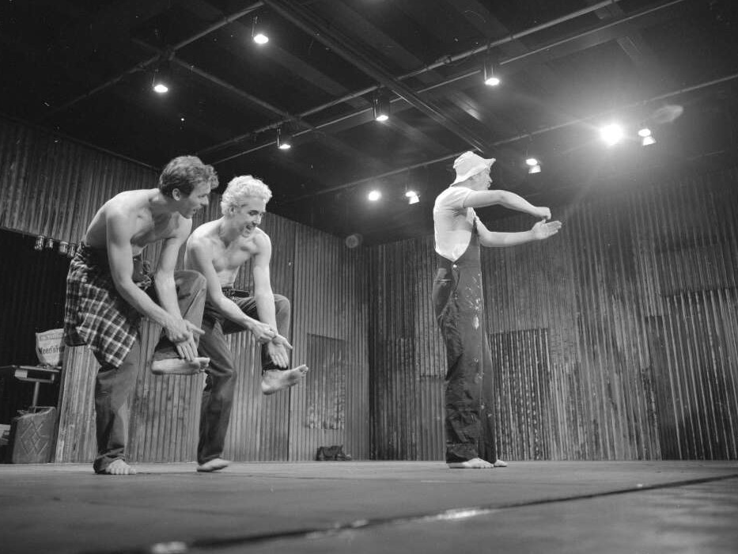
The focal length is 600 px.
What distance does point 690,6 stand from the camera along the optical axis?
487cm

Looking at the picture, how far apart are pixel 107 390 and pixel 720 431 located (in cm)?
685

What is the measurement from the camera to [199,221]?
7606 millimetres

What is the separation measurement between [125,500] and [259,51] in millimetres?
5147

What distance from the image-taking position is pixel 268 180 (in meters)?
8.15

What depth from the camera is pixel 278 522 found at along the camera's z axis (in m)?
0.69

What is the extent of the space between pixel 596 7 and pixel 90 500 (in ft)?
17.3

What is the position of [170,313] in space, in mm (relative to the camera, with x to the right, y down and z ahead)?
(-873, 162, 2624)

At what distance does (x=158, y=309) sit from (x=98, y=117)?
4.64m

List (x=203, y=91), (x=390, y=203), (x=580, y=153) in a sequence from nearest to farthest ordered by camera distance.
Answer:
(x=203, y=91), (x=580, y=153), (x=390, y=203)

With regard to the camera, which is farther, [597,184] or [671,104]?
[597,184]

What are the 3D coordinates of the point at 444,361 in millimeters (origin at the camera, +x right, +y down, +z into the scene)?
(1102, 1236, 8769)

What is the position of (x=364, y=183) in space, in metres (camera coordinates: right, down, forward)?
(-0.07, -1.31, 8.37)

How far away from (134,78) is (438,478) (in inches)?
205

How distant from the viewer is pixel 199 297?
2.89 metres

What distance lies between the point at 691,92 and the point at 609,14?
1748 millimetres

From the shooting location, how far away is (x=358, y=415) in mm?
9257

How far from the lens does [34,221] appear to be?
6090 mm

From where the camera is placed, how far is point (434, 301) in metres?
3.45

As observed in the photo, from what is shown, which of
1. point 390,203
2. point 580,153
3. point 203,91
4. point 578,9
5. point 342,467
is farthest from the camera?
point 390,203

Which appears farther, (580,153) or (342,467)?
(580,153)

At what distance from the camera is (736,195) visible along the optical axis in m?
7.25

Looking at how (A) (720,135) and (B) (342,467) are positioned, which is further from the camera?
(A) (720,135)
